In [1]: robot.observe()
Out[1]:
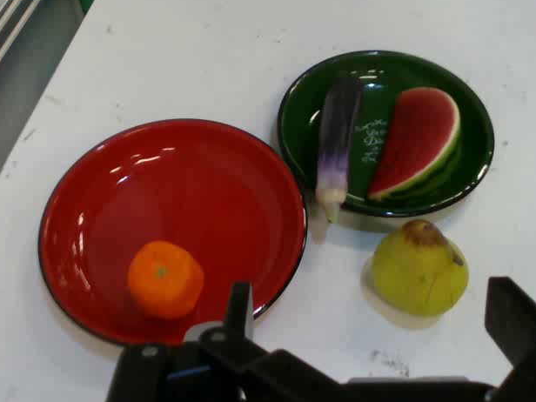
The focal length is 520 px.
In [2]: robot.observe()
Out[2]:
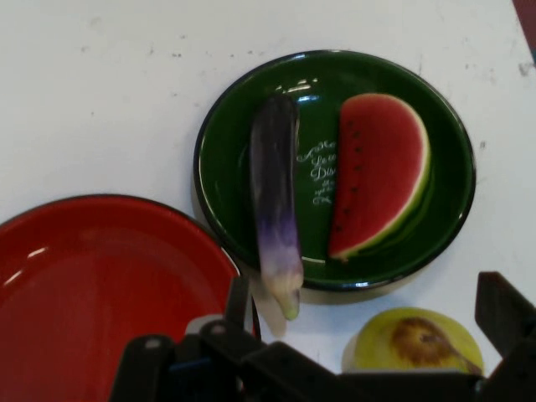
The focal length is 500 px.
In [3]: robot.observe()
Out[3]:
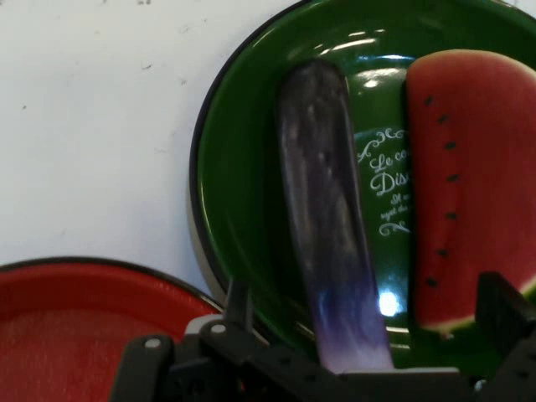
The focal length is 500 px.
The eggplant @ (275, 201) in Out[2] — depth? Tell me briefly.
Maybe 36 centimeters.
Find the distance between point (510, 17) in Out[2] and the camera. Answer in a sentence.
The camera is 51 centimeters from point (510, 17) in Out[2].
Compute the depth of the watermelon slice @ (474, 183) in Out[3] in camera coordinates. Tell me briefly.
25 centimeters, roughly.
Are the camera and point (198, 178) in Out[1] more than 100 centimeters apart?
No
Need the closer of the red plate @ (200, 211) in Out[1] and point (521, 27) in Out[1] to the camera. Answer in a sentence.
It's the red plate @ (200, 211) in Out[1].
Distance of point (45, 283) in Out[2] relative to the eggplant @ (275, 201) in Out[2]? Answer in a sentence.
I'd say 19 centimeters.
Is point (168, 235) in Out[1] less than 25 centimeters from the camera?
No
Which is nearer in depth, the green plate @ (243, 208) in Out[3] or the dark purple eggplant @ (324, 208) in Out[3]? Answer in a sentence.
That would be the dark purple eggplant.
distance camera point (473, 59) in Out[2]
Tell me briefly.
About 49 centimeters.
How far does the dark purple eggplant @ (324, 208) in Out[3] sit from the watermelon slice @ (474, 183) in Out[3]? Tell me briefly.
roughly 8 centimeters
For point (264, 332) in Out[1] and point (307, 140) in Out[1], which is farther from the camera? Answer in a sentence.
Point (307, 140) in Out[1] lies farther out.
